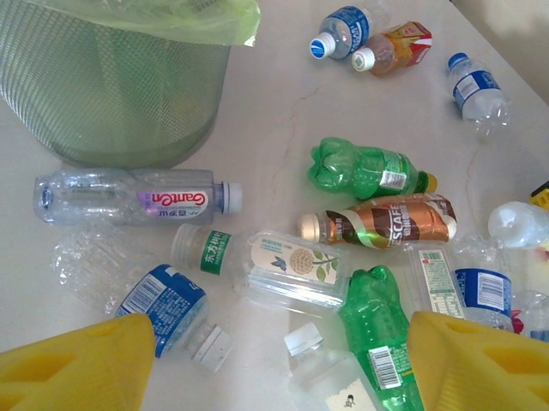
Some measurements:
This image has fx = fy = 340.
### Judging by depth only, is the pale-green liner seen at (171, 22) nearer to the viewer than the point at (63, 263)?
yes

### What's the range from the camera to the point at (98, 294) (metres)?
0.260 m

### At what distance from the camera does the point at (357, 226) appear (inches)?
13.7 in

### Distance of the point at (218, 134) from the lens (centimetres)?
41.3 cm

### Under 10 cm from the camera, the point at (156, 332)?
no

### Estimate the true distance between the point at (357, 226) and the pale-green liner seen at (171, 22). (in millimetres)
245 mm

